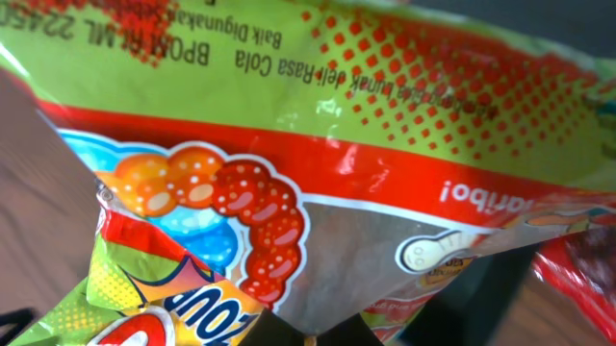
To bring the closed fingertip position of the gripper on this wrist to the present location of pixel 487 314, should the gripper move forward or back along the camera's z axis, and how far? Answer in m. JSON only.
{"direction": "forward", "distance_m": 0.179}

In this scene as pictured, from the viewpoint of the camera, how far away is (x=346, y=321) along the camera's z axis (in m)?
0.063

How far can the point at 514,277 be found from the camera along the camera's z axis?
0.276 m

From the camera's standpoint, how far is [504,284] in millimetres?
277

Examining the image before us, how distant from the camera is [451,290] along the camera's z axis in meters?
0.283

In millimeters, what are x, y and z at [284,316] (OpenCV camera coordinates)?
(-4, 30, 65)

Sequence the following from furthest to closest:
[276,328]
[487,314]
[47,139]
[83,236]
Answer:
[47,139] > [83,236] > [487,314] > [276,328]

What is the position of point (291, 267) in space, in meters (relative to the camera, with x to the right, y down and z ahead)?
(-0.004, 0.024, 0.078)

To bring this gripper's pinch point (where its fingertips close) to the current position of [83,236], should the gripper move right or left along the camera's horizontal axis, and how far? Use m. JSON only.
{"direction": "left", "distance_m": 0.272}

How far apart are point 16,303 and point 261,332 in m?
0.482

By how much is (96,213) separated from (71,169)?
0.257 ft

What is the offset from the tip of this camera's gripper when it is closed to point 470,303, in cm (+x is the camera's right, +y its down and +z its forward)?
(14.8, 8.3, 18.3)

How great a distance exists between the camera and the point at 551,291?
0.269 meters

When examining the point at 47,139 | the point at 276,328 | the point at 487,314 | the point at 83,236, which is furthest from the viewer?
the point at 47,139

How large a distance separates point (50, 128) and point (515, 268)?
59.1 centimetres

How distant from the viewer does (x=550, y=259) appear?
254mm

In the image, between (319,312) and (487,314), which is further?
(487,314)

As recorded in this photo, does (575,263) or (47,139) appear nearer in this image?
(575,263)

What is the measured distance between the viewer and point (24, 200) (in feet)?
1.353

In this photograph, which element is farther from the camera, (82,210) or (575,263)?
(82,210)

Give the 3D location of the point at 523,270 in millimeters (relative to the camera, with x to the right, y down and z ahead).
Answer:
(194, 88, 276)

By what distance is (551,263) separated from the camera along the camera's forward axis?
0.253m

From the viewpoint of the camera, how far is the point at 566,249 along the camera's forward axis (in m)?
0.253

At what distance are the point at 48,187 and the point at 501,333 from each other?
54.4 centimetres

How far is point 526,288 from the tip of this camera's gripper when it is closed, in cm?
27.4

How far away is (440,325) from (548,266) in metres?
0.102
